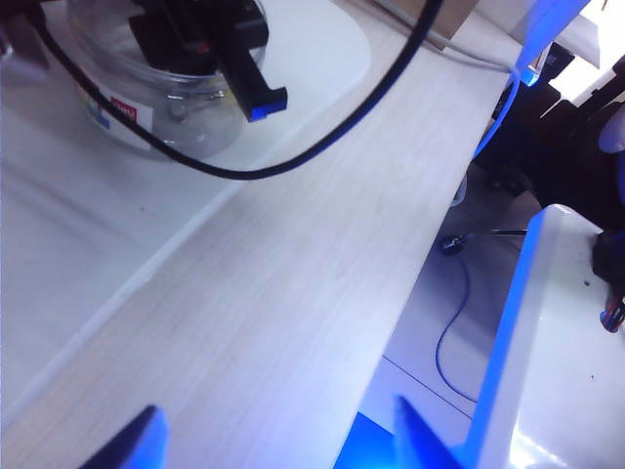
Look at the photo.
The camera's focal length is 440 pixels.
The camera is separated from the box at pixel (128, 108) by 22.9cm.
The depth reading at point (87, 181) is 23.7cm.
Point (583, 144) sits 119.9cm from the camera.
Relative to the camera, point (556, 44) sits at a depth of 114.7cm.
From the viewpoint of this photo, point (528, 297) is 39.4cm away.
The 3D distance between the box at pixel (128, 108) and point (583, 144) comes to 127.4cm.
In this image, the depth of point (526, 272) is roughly 41.5cm.
